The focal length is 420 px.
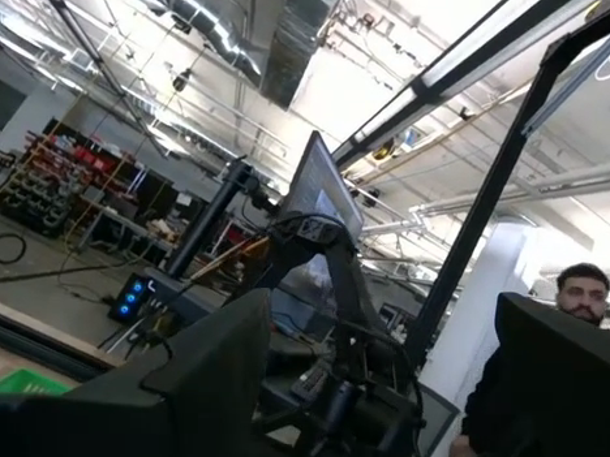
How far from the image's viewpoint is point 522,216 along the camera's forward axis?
3374 mm

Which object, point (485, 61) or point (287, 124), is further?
point (287, 124)

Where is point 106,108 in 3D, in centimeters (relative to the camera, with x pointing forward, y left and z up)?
(447.7, 199.1, 121.0)

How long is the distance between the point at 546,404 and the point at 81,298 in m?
3.494

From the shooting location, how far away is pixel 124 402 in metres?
0.053

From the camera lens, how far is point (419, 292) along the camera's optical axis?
4.364 meters

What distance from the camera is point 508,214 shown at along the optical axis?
3.444m

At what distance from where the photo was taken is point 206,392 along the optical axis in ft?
0.232

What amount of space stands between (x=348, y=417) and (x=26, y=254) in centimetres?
363.4

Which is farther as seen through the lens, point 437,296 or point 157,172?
point 157,172

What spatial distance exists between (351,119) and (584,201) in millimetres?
1954

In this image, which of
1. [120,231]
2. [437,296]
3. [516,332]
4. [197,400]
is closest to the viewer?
[197,400]

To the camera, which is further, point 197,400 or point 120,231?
point 120,231

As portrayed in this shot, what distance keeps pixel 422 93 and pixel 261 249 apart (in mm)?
1932

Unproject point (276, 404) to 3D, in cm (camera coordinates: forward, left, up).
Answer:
(87.0, 5.6, -36.2)

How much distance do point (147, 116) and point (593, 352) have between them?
5.034 m

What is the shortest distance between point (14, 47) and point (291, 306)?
4.577 metres

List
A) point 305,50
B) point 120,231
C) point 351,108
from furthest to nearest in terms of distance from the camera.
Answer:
1. point 120,231
2. point 351,108
3. point 305,50

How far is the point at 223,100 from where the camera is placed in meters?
4.688

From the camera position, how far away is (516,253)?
3047mm

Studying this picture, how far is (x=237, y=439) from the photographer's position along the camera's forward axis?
8.5 centimetres

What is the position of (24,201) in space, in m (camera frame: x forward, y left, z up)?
(3.972, 2.466, 0.240)

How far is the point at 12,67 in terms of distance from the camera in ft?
14.174
